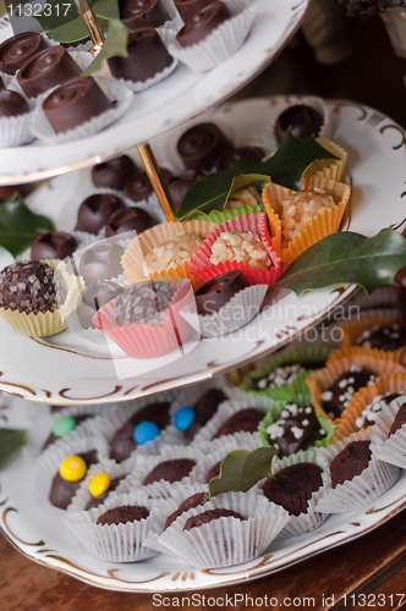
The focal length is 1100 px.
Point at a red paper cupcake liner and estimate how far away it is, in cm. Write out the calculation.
Position in the image: (151, 332)
Edge pixels: (111, 339), (196, 313)
Apparent span = √((196 − 111)² + (339 − 313)²) = 89 px
Real span ≈ 3.5 cm
Depth = focal length × real span ÷ apparent span = 1100 × 3.5 ÷ 89 = 43.3 cm
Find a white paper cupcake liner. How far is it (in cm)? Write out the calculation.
Position in the image: (226, 532)
Edge pixels: (168, 548), (286, 515)
Apparent span = √((286 − 168)² + (548 − 515)²) = 123 px
Real span ≈ 4.8 cm
Depth = focal length × real span ÷ apparent span = 1100 × 4.8 ÷ 123 = 42.9 cm
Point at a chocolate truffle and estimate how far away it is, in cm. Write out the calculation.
Position in the image: (75, 104)
Edge pixels: (45, 115), (103, 93)
Apparent span = √((103 − 45)² + (115 − 93)²) = 62 px
Real span ≈ 2.3 cm
Depth = focal length × real span ÷ apparent span = 1100 × 2.3 ÷ 62 = 40.8 cm
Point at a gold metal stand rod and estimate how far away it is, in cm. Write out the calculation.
Position in the image: (157, 180)
Edge pixels: (142, 144), (173, 221)
Apparent span = √((173 − 142)² + (221 − 144)²) = 83 px
Real span ≈ 3.6 cm
Depth = focal length × real span ÷ apparent span = 1100 × 3.6 ÷ 83 = 47.7 cm
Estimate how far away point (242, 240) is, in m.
0.46
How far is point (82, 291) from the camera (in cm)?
46.7
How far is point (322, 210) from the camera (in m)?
0.46
